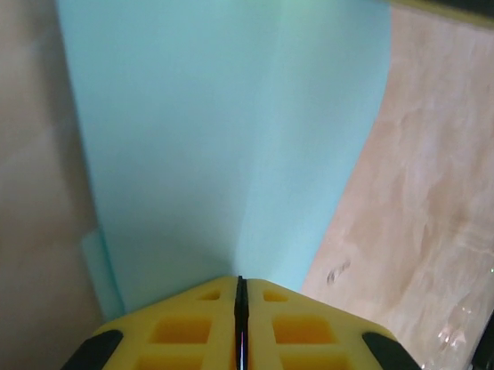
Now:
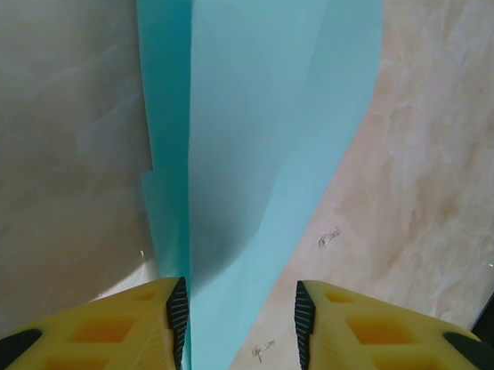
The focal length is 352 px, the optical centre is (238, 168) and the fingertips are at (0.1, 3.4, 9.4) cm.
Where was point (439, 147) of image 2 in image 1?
[449, 153]
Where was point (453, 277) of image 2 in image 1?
[463, 292]
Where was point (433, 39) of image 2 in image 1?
[445, 32]
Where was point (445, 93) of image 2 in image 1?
[454, 93]
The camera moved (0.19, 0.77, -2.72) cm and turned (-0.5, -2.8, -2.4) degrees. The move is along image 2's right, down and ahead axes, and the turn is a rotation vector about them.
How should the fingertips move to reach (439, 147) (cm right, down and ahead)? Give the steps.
Match in image 1: (449, 153)
Lens distortion: small
Corrected for the turn = (449, 153) rotated by (0.5, 2.8, 2.4) degrees = (474, 159)
Disparity in x = 474 - 439 = 35 px
Pixels from centre = 474 - 238 = 236 px
Depth = (focal length · move right - pixels from centre · move ahead) / disparity = (352 · 0.19 - 236 · (-2.72)) / 35 = (66.88 - (-641.92)) / 35 = 708.8 / 35 = 20.3 cm
Right of the camera = (x - centre x) · depth / focal length = (439 - 238) · 20.3 / 352 = 11.6 cm
Down from the camera = (y - centre y) · depth / focal length = (147 - 168) · 20.3 / 352 = -1.2 cm
Offset = (right, down, depth) - fingertips = (11.6, -1.2, 20.3) - (0.1, 3.4, 9.4) = (11.5, -4.6, 10.9) cm
Between the fingers? no
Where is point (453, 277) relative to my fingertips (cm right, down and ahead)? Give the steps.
Match in image 1: (463, 292)
Lens distortion: small
Corrected for the turn = (463, 292) rotated by (0.5, 2.8, 2.4) degrees = (482, 303)
Disparity in x = 482 - 453 = 29 px
Pixels from centre = 482 - 238 = 244 px
Depth = (focal length · move right - pixels from centre · move ahead) / disparity = (352 · 0.19 - 244 · (-2.72)) / 29 = (66.88 - (-663.68)) / 29 = 730.56 / 29 = 25.2 cm
Right of the camera ≈ 15.6 cm
Down from the camera ≈ 8.0 cm
Offset = (right, down, depth) - fingertips = (15.6, 8.0, 25.2) - (0.1, 3.4, 9.4) = (15.5, 4.6, 15.8) cm
Between the fingers? no
